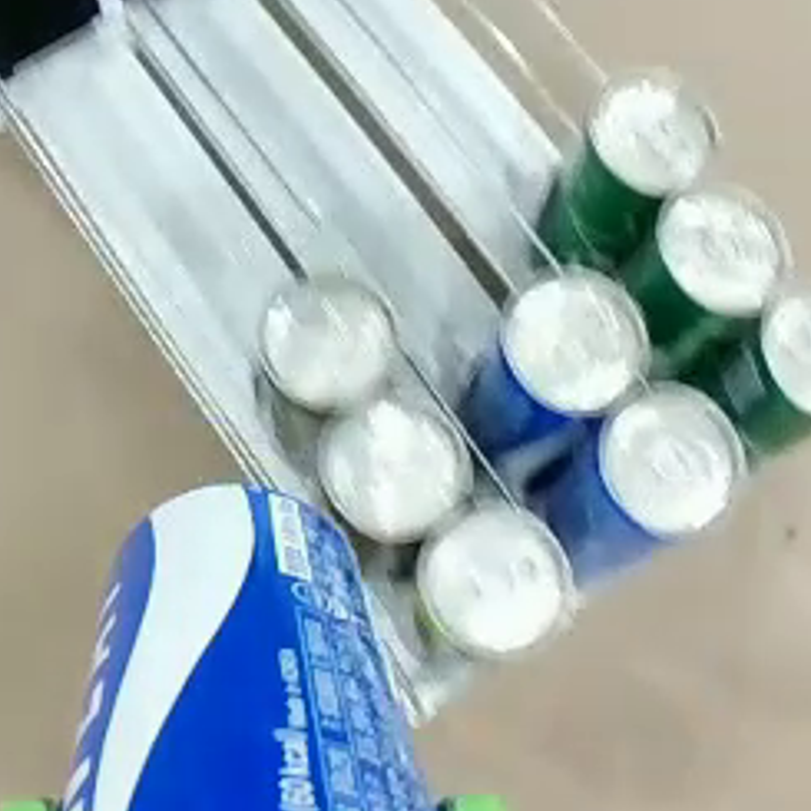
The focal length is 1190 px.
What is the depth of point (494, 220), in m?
0.559
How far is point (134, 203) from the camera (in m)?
0.566
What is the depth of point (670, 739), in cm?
51.1
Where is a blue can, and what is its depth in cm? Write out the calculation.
Position in the image: (657, 478)
Edges: (608, 422), (677, 538)
Apparent size = √((677 − 608)² + (538 − 422)²) = 135 px
True size ≈ 4.7 cm
Distance from the camera = focal length × true size / apparent size = 1190 × 4.7 / 135 = 41.4 cm
